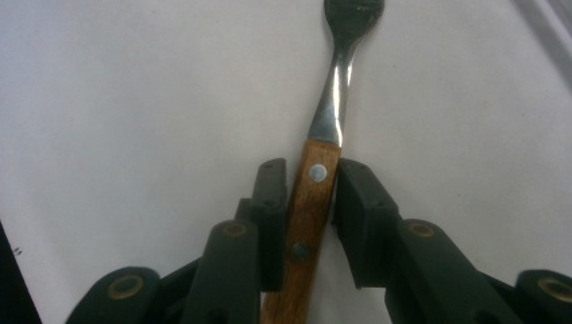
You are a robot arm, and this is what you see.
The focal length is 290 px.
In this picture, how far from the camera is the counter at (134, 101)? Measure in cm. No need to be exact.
I'd estimate 11cm.
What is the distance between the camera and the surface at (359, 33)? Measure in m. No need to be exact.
The surface at (359, 33) sits about 0.11m away.
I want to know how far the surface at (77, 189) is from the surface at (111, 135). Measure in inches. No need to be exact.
It comes to 1in.
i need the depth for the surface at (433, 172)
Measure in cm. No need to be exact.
That's 11cm.
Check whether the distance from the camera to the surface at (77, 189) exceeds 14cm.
No
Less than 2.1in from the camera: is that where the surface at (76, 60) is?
No
